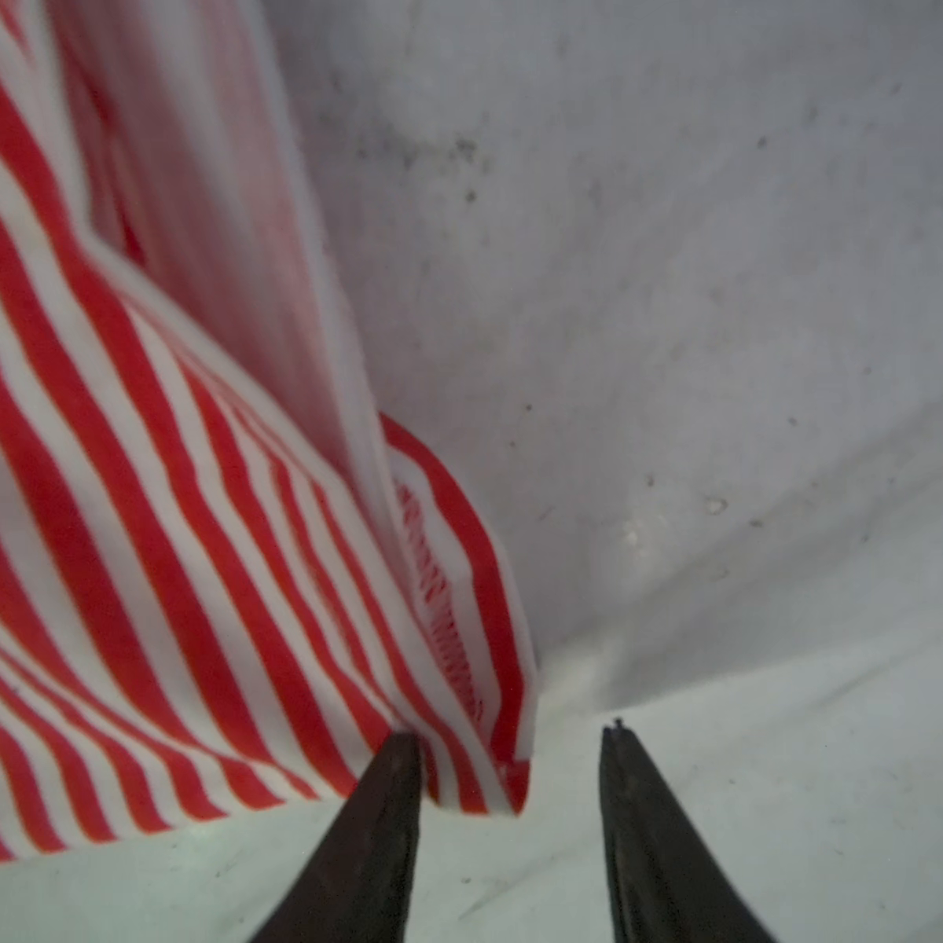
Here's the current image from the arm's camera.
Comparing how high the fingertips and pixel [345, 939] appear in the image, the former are higher.
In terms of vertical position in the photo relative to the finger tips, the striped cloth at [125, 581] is further up.
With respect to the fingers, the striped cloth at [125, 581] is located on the left.
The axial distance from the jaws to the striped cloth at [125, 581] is 6 mm.
